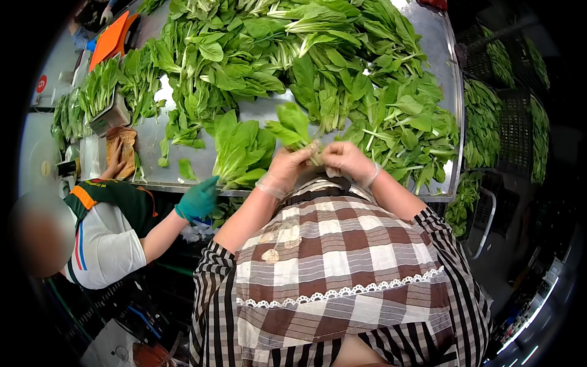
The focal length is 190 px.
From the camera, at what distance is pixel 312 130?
0.498 m

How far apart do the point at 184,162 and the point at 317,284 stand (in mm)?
544

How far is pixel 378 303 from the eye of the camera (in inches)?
6.09

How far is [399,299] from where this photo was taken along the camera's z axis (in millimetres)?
155

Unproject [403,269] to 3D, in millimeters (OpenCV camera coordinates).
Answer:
(113, 95, 176)

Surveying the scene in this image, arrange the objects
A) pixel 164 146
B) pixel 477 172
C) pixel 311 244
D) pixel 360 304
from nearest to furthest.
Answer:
1. pixel 360 304
2. pixel 311 244
3. pixel 164 146
4. pixel 477 172

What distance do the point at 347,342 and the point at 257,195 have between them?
29.9 centimetres

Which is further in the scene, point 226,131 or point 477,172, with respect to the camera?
point 477,172

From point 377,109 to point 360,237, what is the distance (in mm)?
366

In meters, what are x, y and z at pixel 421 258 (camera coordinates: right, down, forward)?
(0.144, 0.089, 0.183)

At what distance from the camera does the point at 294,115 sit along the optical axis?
13.69 inches

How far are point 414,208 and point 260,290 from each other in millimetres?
323

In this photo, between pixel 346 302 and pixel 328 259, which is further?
pixel 328 259

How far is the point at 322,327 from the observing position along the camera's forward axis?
5.54 inches

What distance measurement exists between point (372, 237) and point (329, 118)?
0.328 meters

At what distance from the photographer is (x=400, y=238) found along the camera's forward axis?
8.26 inches

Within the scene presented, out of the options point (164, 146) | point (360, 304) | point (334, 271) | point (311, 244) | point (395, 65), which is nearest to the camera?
point (360, 304)

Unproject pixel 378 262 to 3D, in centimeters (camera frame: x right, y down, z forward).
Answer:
(8.7, 9.0, 19.6)

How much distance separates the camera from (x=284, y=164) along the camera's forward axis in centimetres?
37.0

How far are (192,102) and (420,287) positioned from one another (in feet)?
1.927

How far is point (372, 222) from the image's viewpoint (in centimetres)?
24.5

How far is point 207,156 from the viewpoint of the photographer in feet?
1.662

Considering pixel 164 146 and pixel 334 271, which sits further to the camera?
pixel 164 146
